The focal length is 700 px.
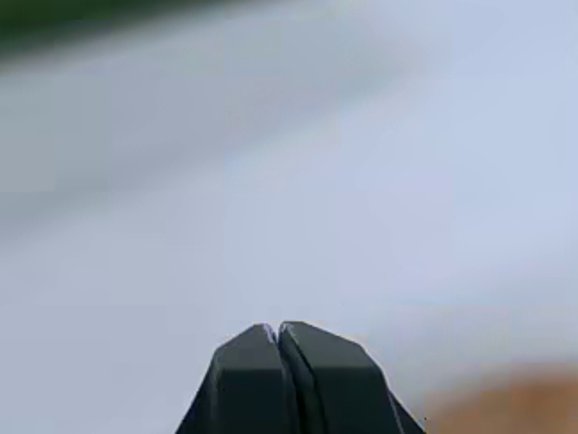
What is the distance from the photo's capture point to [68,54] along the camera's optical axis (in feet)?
0.632

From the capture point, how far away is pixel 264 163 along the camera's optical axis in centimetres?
19.5

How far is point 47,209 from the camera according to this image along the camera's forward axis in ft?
0.552

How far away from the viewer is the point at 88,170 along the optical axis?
0.176m

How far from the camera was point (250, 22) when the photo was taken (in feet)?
0.727

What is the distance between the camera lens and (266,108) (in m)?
0.205

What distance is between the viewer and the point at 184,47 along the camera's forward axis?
0.204 metres

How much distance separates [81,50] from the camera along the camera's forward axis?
0.647ft

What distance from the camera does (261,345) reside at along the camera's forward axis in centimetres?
8.3

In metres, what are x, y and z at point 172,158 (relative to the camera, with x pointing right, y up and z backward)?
(-0.031, 0.015, -0.186)
